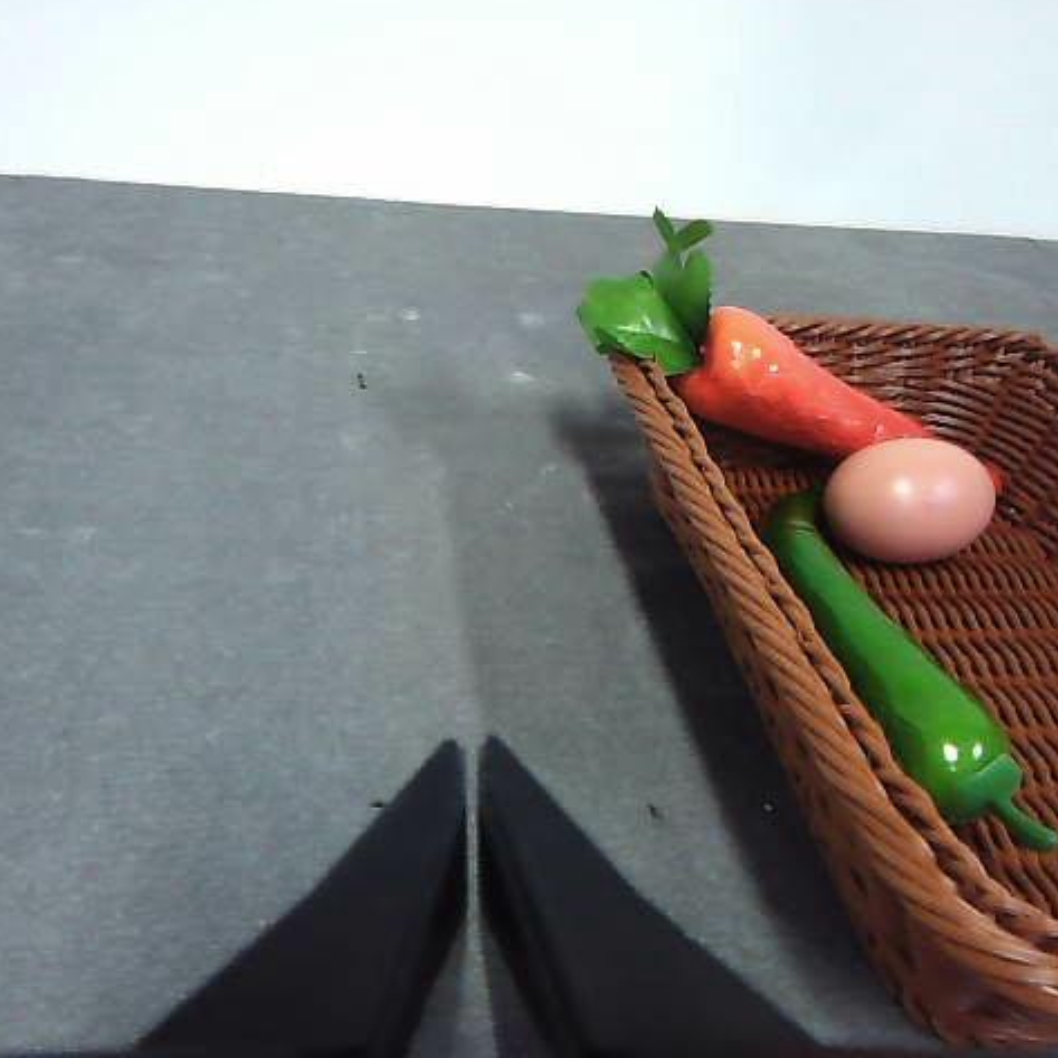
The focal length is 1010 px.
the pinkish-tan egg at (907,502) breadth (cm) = 5.7
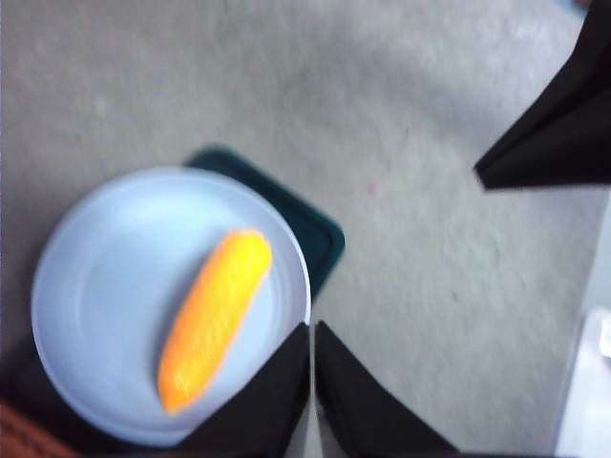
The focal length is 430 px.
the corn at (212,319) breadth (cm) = 4.5
